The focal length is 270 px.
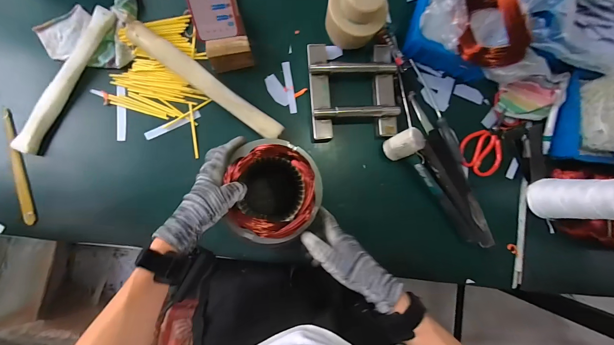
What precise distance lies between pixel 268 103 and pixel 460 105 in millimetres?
422

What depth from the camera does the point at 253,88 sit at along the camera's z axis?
1.812 ft

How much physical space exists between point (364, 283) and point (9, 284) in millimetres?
998

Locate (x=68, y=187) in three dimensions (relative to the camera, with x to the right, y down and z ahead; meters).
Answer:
(-0.460, 0.029, 0.520)

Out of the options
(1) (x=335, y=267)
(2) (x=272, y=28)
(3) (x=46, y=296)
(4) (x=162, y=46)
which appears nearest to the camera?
(1) (x=335, y=267)

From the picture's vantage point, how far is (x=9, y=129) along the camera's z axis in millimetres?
487

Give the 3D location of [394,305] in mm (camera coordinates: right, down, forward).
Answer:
(107, 163, 329)

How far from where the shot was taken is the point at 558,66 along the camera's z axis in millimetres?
588

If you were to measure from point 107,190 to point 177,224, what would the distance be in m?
0.38

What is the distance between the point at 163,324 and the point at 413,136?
2.501 ft

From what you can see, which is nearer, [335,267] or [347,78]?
[335,267]

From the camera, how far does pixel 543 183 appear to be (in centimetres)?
55.8

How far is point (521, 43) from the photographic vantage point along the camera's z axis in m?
0.49

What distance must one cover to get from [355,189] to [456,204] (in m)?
0.22

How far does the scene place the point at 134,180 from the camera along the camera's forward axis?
2.094 ft

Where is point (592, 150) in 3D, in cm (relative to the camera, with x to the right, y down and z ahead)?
(57.2, -4.4, 53.8)

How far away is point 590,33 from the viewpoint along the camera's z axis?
1.773ft

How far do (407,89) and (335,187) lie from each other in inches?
10.48

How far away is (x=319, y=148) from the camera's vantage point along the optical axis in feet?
1.85

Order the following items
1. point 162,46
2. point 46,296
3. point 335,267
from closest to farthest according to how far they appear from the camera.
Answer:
1. point 335,267
2. point 162,46
3. point 46,296

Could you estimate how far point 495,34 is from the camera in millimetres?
537
